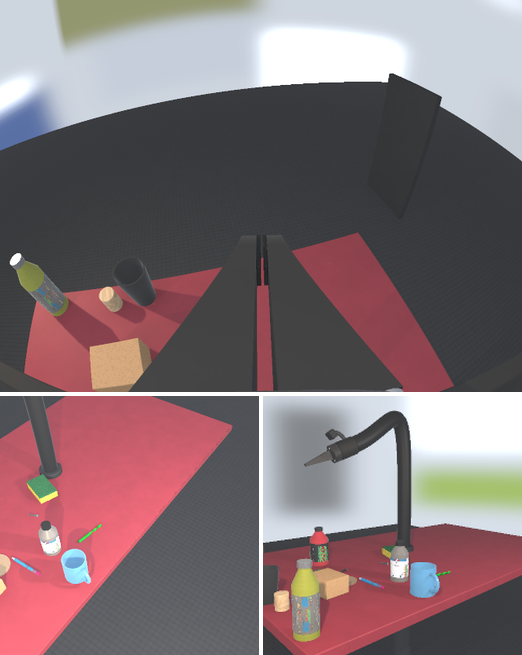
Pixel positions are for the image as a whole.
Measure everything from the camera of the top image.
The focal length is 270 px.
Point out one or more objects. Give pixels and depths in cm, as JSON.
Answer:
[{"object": "cup", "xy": [131, 273], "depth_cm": 46.9}, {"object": "cylinder", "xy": [110, 299], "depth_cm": 43.1}, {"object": "box", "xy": [118, 365], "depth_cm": 32.5}, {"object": "bottle", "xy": [39, 286], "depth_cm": 37.5}]

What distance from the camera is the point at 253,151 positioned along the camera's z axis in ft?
8.766

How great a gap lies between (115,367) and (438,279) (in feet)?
5.831

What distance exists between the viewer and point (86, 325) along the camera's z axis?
42.0cm

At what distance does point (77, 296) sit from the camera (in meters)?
0.472

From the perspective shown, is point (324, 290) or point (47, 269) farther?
point (47, 269)

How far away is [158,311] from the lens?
0.461 meters

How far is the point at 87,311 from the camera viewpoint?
445 millimetres

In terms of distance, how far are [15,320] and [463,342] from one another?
9.356ft

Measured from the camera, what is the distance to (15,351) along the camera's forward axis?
0.983 m

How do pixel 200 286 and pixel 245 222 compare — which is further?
pixel 245 222

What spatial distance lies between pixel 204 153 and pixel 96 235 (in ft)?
4.444

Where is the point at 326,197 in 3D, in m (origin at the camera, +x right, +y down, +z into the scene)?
(0.520, 0.016, 2.080)

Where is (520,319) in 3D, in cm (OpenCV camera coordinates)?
(172.3, 82.2, 104.3)

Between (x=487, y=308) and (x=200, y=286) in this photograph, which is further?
(x=487, y=308)

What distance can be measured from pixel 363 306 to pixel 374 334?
0.203 feet

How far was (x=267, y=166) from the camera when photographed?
244.4 cm

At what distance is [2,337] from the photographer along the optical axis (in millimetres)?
1027
